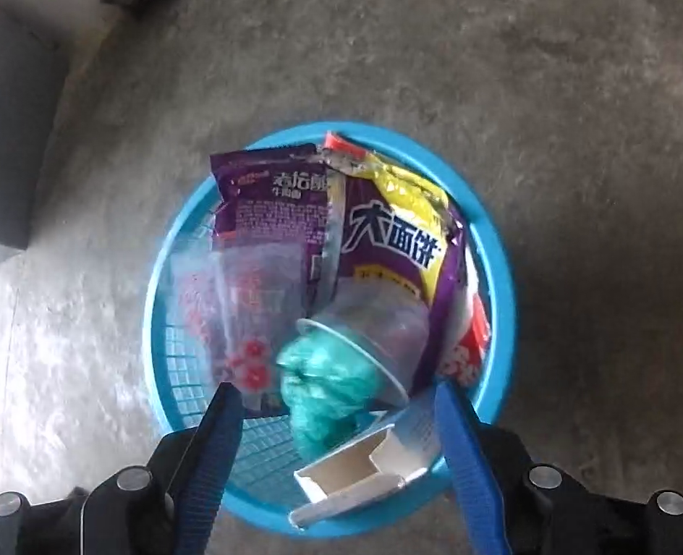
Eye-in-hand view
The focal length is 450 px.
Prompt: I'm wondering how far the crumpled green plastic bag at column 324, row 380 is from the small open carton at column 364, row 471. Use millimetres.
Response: 63 millimetres

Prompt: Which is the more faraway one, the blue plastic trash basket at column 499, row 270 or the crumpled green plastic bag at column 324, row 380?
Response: the crumpled green plastic bag

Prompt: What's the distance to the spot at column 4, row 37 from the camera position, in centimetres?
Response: 75.2 centimetres

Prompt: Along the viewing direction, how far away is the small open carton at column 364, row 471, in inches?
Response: 8.1 inches

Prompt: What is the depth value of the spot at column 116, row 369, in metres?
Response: 0.627 metres

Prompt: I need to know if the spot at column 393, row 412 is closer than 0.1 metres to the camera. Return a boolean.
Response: false

